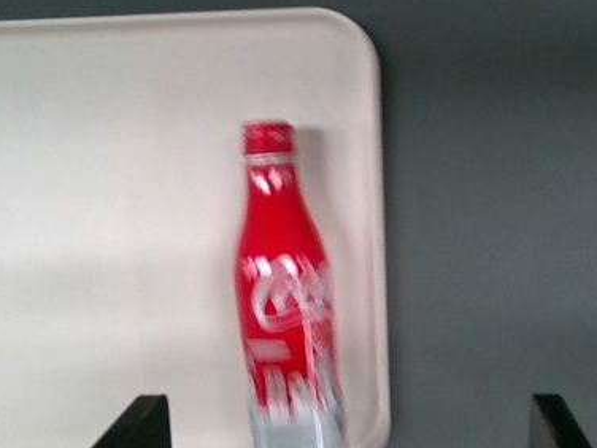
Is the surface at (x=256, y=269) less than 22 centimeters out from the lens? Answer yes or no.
no
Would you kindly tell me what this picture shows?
The picture shows a red and silver bottle on a cream-coloured tray, with a dark grey surface around it and two black gripper tips at the bottom.
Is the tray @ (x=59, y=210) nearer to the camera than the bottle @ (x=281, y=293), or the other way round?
the bottle
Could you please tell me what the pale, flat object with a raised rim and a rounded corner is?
It is a tray.
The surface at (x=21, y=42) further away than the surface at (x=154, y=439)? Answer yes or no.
yes
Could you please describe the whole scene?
A red bottle with white lettering and a silvery lower part lies on a pale tray with rounded corners. The tray rests on a dark grey surface, and the black tips of a gripper can be seen at the bottom edge. The image is slightly blurry.
